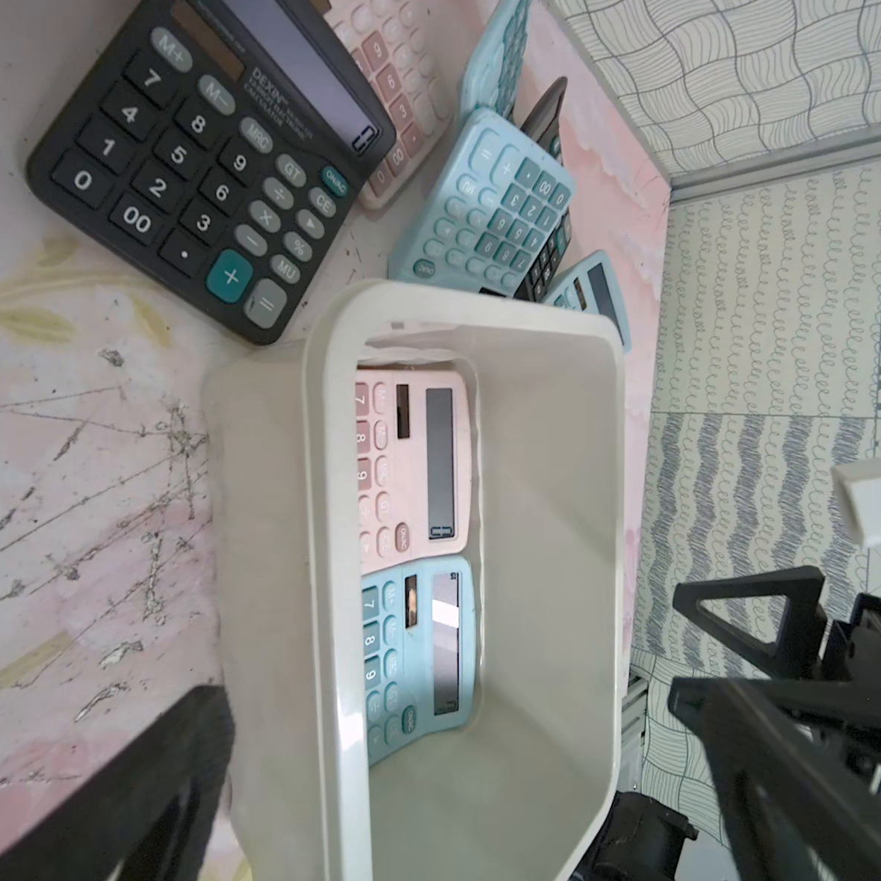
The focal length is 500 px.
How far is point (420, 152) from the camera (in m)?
0.354
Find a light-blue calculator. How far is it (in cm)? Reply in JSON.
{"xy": [499, 200], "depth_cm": 33.7}
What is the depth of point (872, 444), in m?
0.637
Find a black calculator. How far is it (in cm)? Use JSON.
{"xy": [215, 144], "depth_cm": 23.8}
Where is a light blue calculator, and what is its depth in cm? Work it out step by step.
Location: (419, 598)
Edges: (417, 560), (421, 736)
Span in pixels = sqrt((421 - 417)**2 + (736 - 560)**2) = 176 px
Physical span ~ 11.8 cm
Depth = focal length * physical span / span in pixels = 500 * 11.8 / 176 = 33.5 cm
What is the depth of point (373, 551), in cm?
31.8
